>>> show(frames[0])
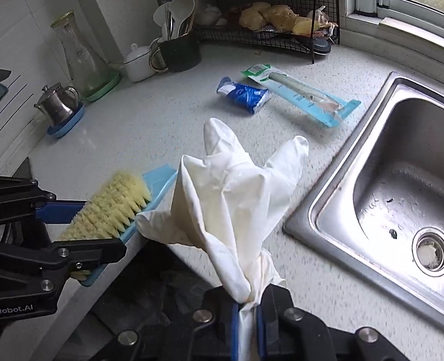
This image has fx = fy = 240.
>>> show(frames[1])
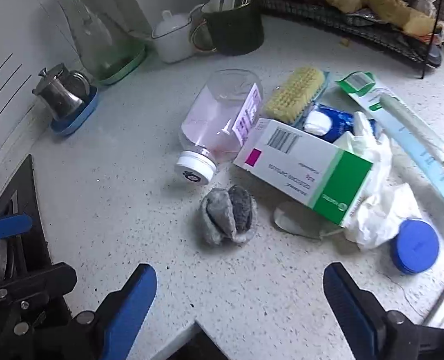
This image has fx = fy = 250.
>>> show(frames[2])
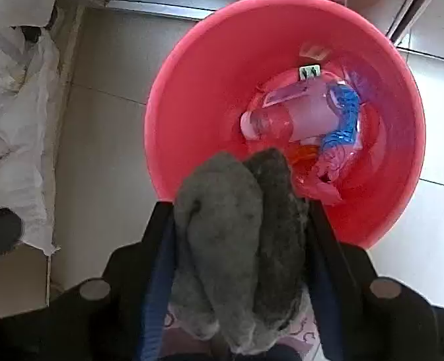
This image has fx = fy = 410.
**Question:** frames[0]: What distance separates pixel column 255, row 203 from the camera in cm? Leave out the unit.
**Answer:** 11.7

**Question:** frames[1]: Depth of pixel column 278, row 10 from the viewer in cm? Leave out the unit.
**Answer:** 37.8

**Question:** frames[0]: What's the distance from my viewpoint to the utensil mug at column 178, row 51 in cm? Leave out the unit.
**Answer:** 51.6

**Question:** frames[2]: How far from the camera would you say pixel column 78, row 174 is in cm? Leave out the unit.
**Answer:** 58.7

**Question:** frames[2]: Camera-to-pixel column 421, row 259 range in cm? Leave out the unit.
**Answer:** 49.0

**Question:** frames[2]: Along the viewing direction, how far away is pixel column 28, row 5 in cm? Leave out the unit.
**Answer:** 40.3

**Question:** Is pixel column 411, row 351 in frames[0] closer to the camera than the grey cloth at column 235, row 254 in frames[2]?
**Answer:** No.

